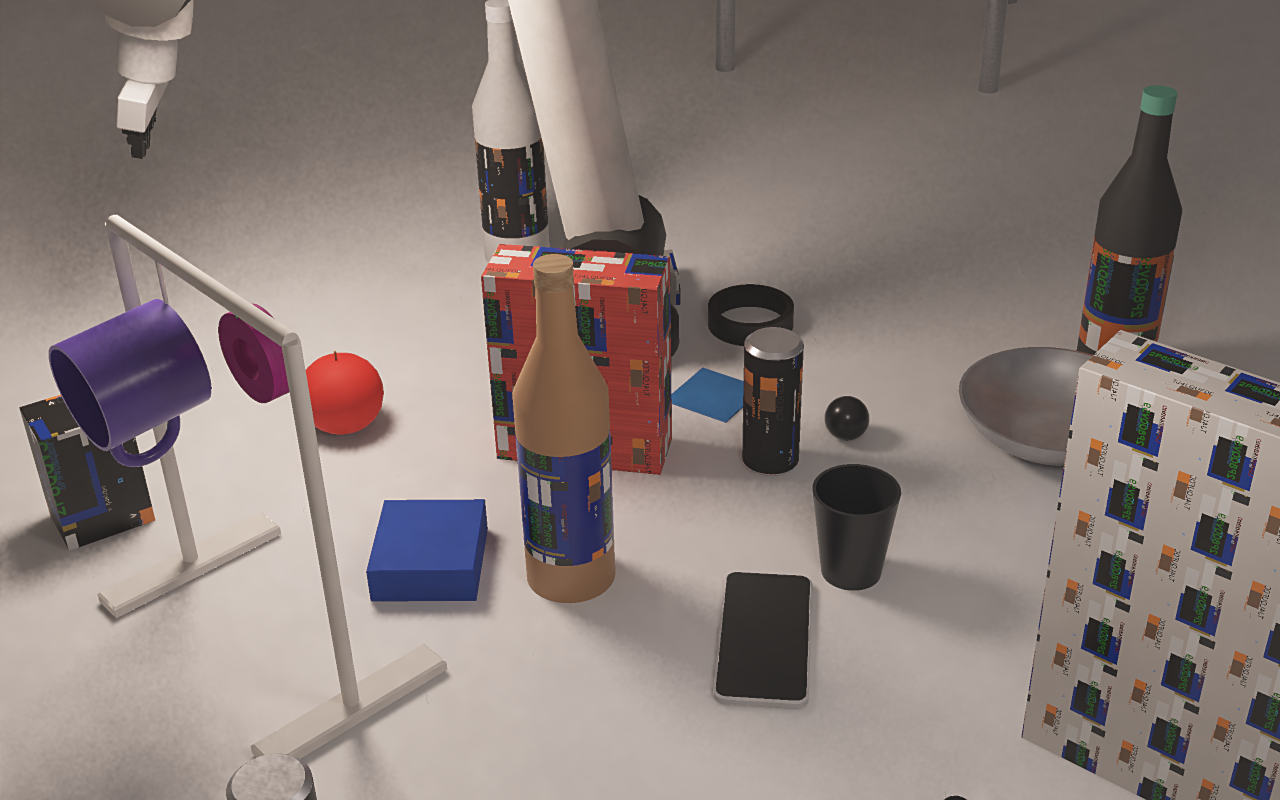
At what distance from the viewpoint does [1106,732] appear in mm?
1112

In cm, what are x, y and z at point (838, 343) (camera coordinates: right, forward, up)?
(20.9, 164.6, 5.9)

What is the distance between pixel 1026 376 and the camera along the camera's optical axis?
1543 millimetres

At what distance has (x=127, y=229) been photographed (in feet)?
3.777

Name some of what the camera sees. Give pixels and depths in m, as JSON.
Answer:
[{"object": "bottle", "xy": [1135, 235], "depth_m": 1.465}]

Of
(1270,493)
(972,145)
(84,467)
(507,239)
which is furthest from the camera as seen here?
(972,145)

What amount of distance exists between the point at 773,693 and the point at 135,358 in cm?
53.6

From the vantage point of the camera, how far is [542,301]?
1.179 meters

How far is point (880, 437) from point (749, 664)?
352 mm

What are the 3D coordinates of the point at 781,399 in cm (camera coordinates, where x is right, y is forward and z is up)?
(12.7, 140.1, 0.0)

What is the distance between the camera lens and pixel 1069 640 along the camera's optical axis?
1096mm

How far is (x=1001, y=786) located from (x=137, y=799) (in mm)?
626

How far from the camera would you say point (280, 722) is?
1.199 metres

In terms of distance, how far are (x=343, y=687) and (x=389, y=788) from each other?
0.293 ft

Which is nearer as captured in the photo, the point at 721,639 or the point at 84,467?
the point at 721,639

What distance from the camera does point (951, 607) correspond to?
1294 millimetres

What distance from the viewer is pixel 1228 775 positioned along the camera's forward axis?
41.66 inches

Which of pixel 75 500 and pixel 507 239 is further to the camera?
pixel 507 239
